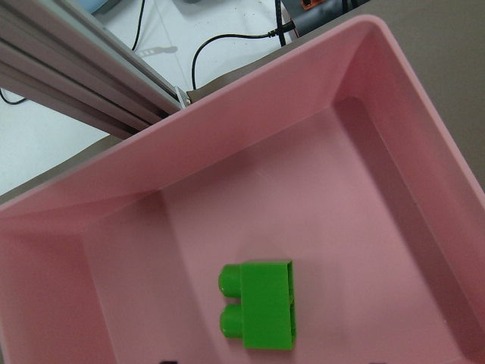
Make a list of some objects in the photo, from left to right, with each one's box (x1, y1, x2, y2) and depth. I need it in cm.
1. pink plastic bin: [0, 16, 485, 364]; 30.0 cm
2. black cable: [191, 21, 295, 90]; 41.7 cm
3. green toy block: [219, 260, 296, 350]; 26.5 cm

